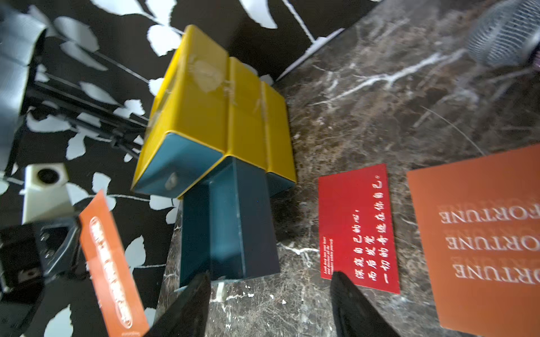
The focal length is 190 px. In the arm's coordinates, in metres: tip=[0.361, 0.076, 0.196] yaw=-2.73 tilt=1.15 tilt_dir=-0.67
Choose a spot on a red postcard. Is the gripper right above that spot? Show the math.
Red postcard: at (355, 212)
Spot straight below the gripper: (389, 280)
Error right in the picture ≈ -0.022 m
Error up in the picture ≈ 0.076 m
Picture right, in the arm's axes = (cos(yaw), sin(yaw)) = (cos(-2.73), sin(-2.73)) = (-0.916, -0.400)
Picture up, in the arm's axes = (-sin(yaw), cos(yaw)) = (0.400, -0.916)
Move = error right × picture right + error up × picture up = -0.022 × (-0.916, -0.400) + 0.076 × (0.400, -0.916) = (0.051, -0.061) m
Goal = tip + move = (0.361, 0.076) + (0.051, -0.061) = (0.412, 0.015) m
Distance to move = √(0.051² + (-0.061)²) = 0.080 m
Lined up (within 0.02 m)? 0.080 ≥ 0.02, so no
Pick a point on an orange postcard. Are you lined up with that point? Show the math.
Orange postcard: at (475, 198)
Spot straight below the gripper: (389, 280)
Error right in the picture ≈ 0.091 m
Error up in the picture ≈ 0.065 m
Picture right, in the arm's axes = (cos(yaw), sin(yaw)) = (cos(-2.73), sin(-2.73)) = (-0.916, -0.400)
Picture up, in the arm's axes = (-sin(yaw), cos(yaw)) = (0.400, -0.916)
Move = error right × picture right + error up × picture up = 0.091 × (-0.916, -0.400) + 0.065 × (0.400, -0.916) = (-0.057, -0.096) m
Goal = tip + move = (0.361, 0.076) + (-0.057, -0.096) = (0.304, -0.020) m
Distance to move = √((-0.057)² + (-0.096)²) = 0.112 m
Lined up (within 0.02 m)? 0.112 ≥ 0.02, so no
